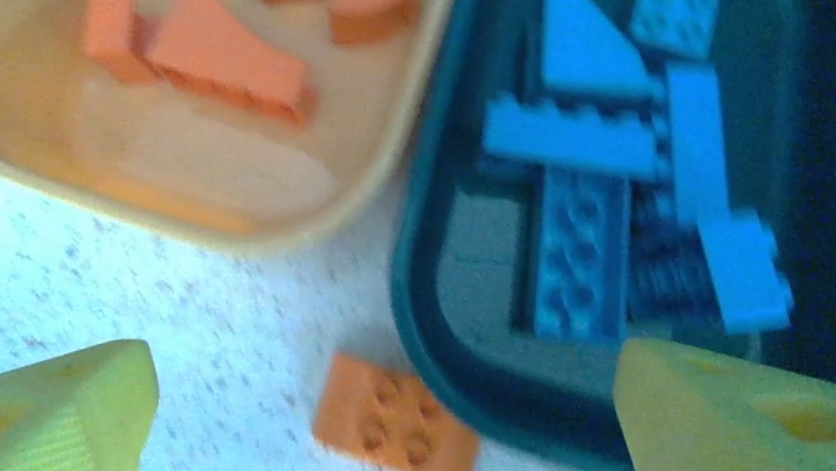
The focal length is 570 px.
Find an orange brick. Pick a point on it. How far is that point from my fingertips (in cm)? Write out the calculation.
Where the fingertips would meet: at (384, 369), depth ≈ 9.3 cm
Orange brick: at (379, 416), depth ≈ 20.0 cm
Ahead = object depth - fingertip depth = 20.0 - 9.3 = 10.7 cm
Right of the fingertips ≈ 0.0 cm
Down from the fingertips ≈ 5.7 cm
Distance = √(ahead² + right² + down²) = √(10.7² + 0.0² + 5.7²) = 12.1 cm
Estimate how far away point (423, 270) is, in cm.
21.8
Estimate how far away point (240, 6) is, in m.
0.264
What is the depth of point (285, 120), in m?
0.245
